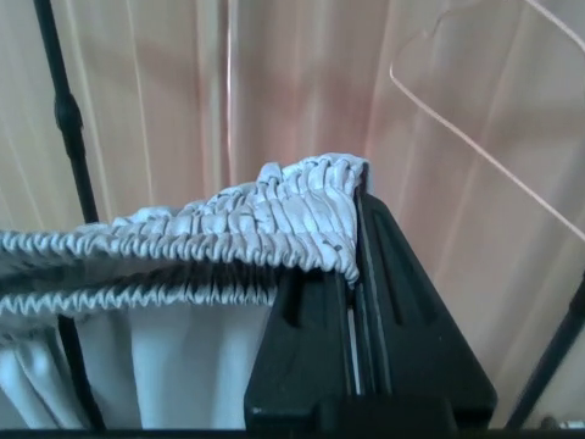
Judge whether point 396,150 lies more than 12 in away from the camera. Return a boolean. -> True
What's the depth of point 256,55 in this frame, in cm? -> 72 cm.
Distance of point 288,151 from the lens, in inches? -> 32 in.
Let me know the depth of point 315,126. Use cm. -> 75 cm.
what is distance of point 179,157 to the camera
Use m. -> 0.92 m.
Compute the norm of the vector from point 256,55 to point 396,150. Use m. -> 0.31 m.
